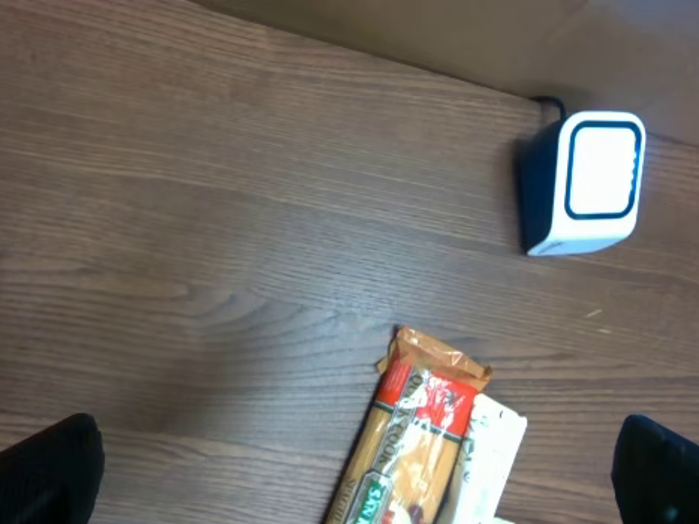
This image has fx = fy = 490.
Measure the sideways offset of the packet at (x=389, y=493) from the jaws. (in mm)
right by 32
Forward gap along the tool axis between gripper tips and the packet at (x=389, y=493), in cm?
20.8
